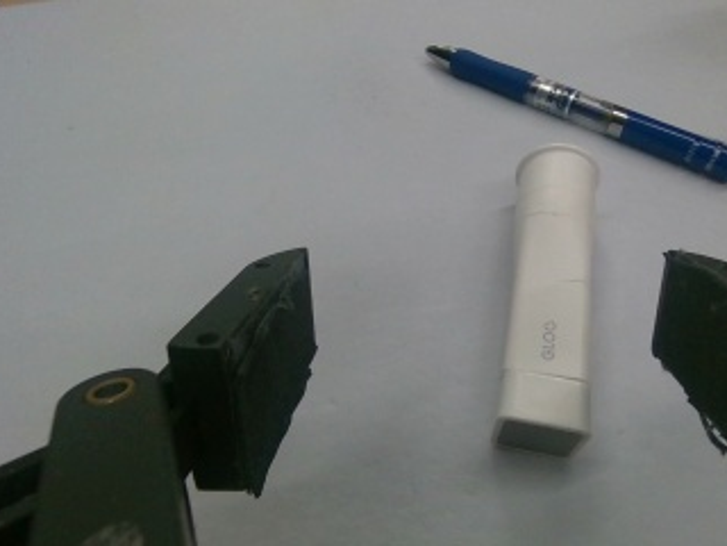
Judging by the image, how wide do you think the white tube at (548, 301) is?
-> 1.9 cm
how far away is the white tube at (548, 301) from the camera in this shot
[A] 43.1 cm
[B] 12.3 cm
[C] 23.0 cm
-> B
